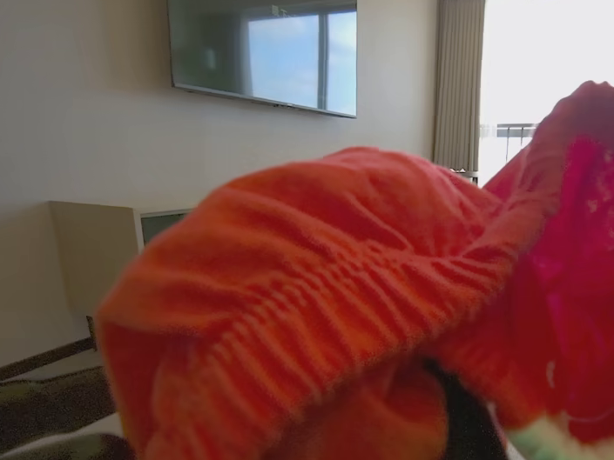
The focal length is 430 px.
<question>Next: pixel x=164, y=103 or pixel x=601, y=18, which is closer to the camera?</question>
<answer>pixel x=164, y=103</answer>
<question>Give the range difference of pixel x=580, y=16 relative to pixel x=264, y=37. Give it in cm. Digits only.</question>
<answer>87</answer>
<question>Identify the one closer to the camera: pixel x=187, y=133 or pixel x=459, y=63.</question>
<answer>pixel x=187, y=133</answer>
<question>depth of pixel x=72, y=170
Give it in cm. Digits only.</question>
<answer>147</answer>
